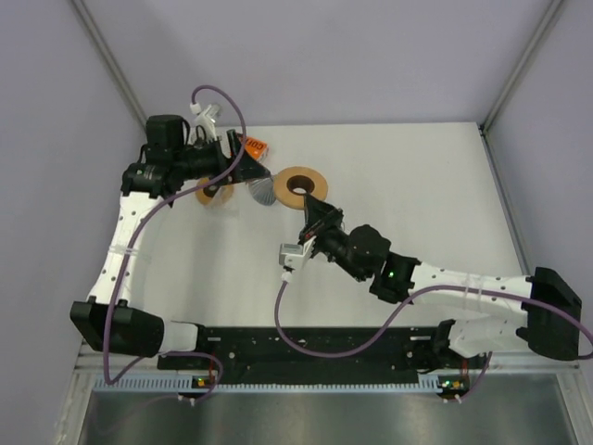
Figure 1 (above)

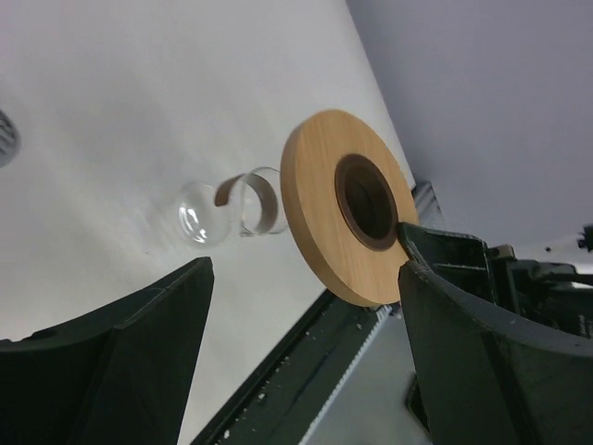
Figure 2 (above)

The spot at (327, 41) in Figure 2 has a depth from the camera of 27 inches.
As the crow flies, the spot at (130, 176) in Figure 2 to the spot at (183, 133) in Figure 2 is 4 inches.
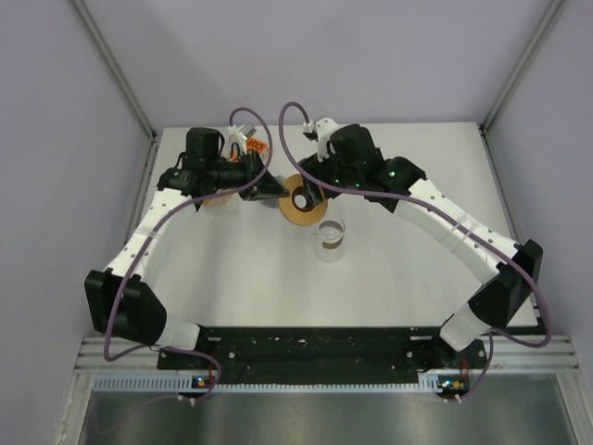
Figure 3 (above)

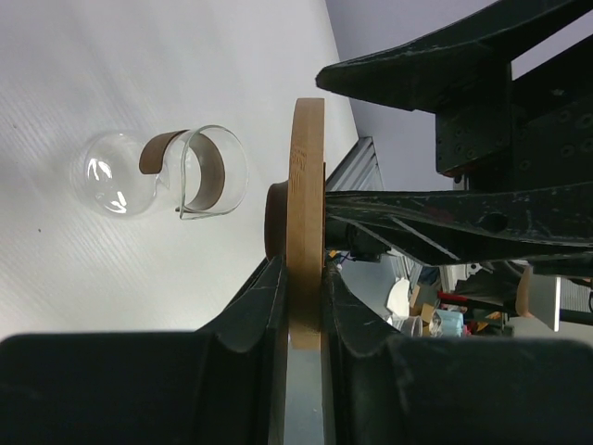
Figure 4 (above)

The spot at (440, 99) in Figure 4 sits 8 inches from the camera.
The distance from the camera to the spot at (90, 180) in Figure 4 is 13 inches.
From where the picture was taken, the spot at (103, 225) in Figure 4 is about 14 inches away.
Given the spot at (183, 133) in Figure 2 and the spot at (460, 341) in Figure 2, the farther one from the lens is the spot at (183, 133) in Figure 2.
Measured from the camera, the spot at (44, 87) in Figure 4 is 12 inches away.
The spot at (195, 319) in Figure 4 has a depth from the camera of 18 inches.
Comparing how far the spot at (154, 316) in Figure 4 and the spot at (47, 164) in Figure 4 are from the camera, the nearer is the spot at (47, 164) in Figure 4.
